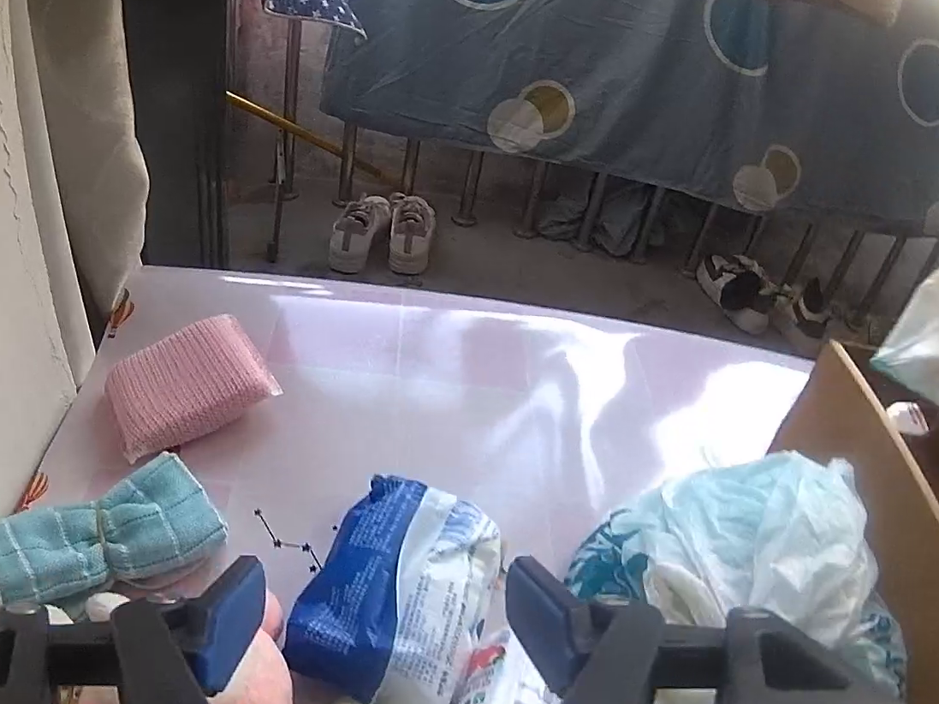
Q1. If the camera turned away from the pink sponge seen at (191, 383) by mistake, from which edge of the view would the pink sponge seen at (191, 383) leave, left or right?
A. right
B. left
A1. B.

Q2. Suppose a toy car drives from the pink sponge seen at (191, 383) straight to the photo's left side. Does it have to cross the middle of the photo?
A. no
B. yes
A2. A.

